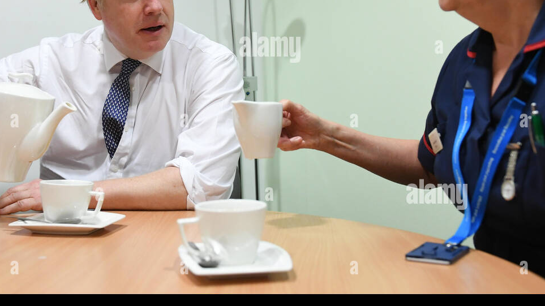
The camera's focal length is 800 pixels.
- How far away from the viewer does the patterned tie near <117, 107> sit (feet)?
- around 5.4 ft
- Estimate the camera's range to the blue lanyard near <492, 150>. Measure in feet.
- around 3.8 ft
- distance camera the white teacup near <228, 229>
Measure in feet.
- around 3.1 ft
